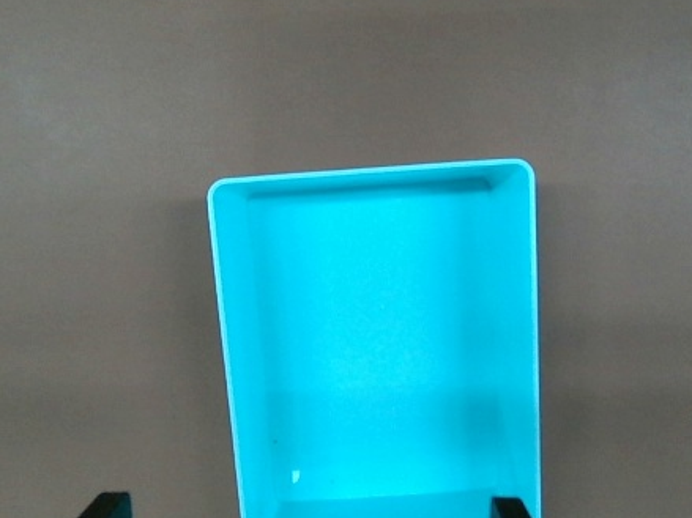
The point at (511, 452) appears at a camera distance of 54.4 centimetres.
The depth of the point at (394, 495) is 57.6 centimetres.
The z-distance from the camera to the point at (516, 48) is 53.8 centimetres.
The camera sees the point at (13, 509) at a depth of 59.0 centimetres.
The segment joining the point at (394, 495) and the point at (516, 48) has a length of 42.6 centimetres.
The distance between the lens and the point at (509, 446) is 54.7 centimetres.
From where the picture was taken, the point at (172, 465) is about 58.2 centimetres away.
